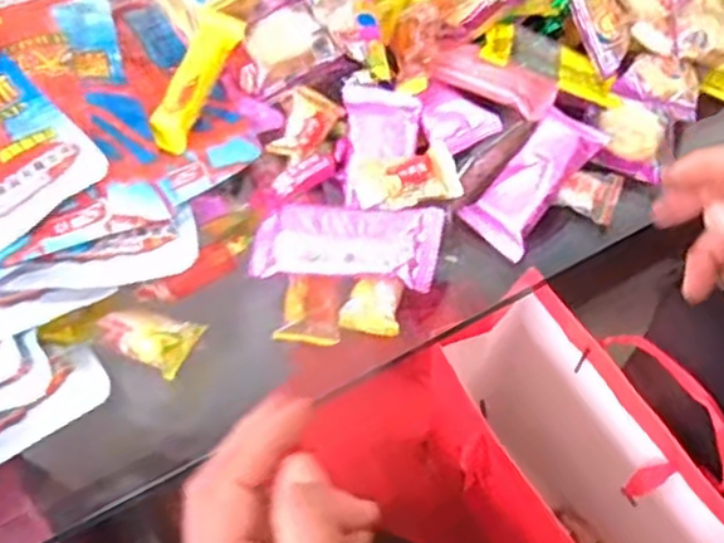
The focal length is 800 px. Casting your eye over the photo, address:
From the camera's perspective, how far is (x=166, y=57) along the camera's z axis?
0.518 m

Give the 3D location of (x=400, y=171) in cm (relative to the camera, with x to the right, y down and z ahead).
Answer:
(2.3, -5.5, 44.3)

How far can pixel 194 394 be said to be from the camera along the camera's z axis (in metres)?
0.942

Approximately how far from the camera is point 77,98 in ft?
1.525

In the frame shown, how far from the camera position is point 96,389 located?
44.6 centimetres

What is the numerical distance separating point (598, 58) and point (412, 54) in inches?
4.63

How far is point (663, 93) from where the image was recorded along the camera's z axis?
467mm

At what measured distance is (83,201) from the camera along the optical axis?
0.442 metres

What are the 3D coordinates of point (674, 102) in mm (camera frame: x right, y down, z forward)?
(191, -103, 464)

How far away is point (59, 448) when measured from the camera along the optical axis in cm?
83.0

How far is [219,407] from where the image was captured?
952mm

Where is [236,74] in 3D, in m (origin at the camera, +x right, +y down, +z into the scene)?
(-0.071, -0.117, 0.495)

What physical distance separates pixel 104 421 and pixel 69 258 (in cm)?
47.4

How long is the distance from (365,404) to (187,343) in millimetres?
252

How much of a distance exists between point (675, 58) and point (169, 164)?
1.006 feet

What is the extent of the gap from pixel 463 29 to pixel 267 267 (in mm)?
175

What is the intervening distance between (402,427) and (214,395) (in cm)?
34.5

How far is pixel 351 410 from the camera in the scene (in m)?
0.674
